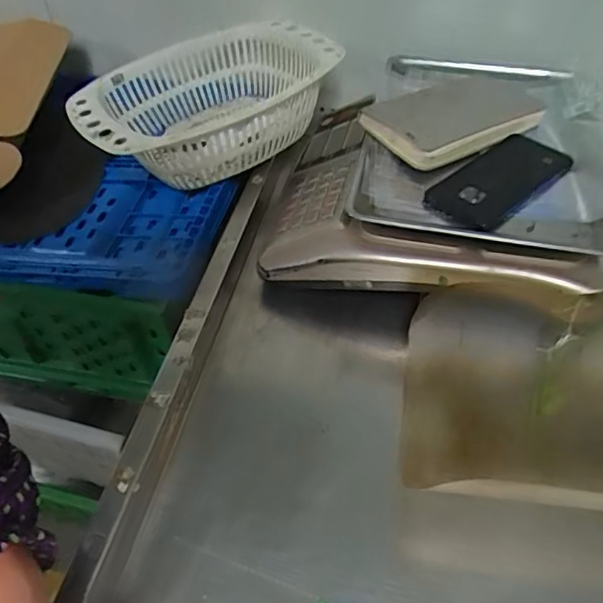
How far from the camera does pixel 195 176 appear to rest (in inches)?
23.33

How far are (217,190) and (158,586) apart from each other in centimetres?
40.3

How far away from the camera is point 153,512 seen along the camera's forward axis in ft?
1.36

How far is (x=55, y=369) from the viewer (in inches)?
27.38

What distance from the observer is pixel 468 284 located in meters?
0.50

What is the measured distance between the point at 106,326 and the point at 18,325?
5.15 inches

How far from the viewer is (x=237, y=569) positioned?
38.9 cm

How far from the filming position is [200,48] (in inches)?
26.57

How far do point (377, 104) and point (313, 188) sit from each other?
0.11 m

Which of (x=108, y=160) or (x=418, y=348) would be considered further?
(x=108, y=160)

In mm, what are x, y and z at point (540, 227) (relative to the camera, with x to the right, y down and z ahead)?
(214, -67, 478)

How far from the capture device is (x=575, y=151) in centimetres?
54.7

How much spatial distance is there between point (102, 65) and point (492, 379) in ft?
2.36

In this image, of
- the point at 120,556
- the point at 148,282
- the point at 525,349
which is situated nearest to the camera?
the point at 120,556

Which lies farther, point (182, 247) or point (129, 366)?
point (129, 366)

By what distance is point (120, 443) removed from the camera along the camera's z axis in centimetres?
68.6

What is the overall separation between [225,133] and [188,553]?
0.40 m

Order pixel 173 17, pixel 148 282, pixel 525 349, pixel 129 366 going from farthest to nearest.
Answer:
pixel 173 17, pixel 129 366, pixel 148 282, pixel 525 349

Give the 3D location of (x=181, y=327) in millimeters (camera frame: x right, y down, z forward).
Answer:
(-113, 25, 504)

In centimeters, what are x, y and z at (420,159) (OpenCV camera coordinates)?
(11.6, -13.8, 52.1)

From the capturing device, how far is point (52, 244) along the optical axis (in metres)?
0.59

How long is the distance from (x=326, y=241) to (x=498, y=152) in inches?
8.33

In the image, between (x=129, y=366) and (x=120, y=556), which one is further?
(x=129, y=366)
